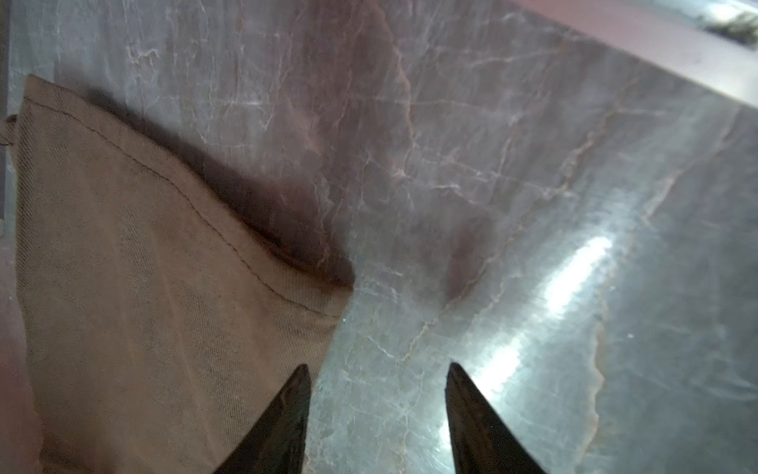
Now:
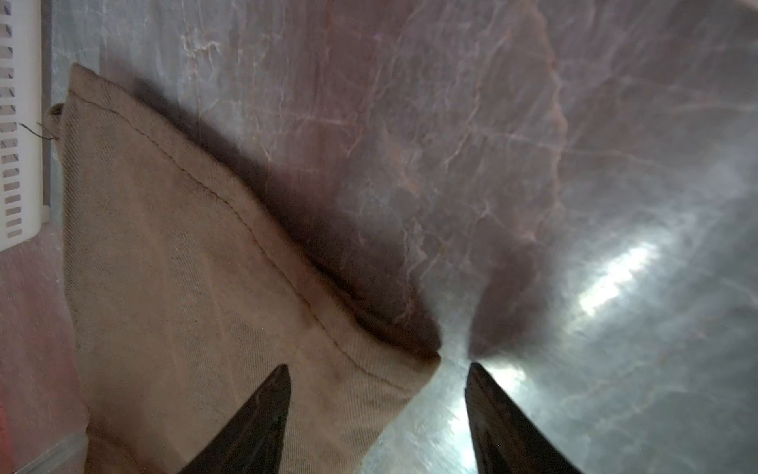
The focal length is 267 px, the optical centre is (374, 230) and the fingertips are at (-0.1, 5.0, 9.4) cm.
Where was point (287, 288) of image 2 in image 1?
[220, 241]
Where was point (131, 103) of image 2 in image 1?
[82, 104]
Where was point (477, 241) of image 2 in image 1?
[366, 184]
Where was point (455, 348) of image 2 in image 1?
[364, 280]
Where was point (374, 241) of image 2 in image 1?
[293, 198]
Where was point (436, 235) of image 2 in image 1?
[338, 184]
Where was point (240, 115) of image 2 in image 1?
[178, 108]
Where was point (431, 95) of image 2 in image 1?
[319, 74]
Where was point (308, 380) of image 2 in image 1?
[247, 331]
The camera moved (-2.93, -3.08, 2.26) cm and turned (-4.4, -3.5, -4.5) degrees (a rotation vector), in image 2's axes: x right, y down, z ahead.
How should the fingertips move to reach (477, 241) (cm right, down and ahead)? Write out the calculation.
Match in image 1: (366, 184)
Lens distortion: small
With the camera's turn undone = (366, 184) rotated by (4.4, 3.5, 4.5) degrees = (387, 163)
Shift in x = 387 - 477 = -90 px
Pixels from centre = 387 - 374 = 13 px
Depth = (focal length · move right - pixels from centre · move ahead) / shift = (267 · (-2.93) - 13 · 2.26) / (-90) = (-782.31 - 29.38) / (-90) = -811.69 / (-90) = 9.0 cm
Right of the camera = (x - centre x) · depth / focal length = (477 - 374) · 9.0 / 267 = 3.5 cm
Down from the camera = (y - centre y) · depth / focal length = (241 - 230) · 9.0 / 267 = 0.4 cm
From the fingertips = (right, down, depth) - fingertips = (3.5, 0.4, 9.0) - (-0.1, 5.0, 9.4) = (3.6, -4.6, -0.4) cm
Between the fingers? no
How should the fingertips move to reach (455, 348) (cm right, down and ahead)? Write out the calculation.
Match in image 1: (364, 280)
Lens distortion: small
With the camera's turn undone = (364, 280) rotated by (4.4, 3.5, 4.5) degrees = (377, 259)
Shift in y = 259 - 348 = -89 px
Pixels from centre = 259 - 230 = 29 px
Depth = (focal length · move down - pixels from centre · move ahead) / shift = (267 · (-3.08) - 29 · 2.26) / (-89) = (-822.36 - 65.54) / (-89) = -887.9 / (-89) = 10.0 cm
Right of the camera ≈ 3.0 cm
Down from the camera ≈ 4.2 cm
From the fingertips = (right, down, depth) - fingertips = (3.0, 4.2, 10.0) - (-0.1, 5.0, 9.4) = (3.1, -0.8, 0.6) cm
Between the fingers? maybe
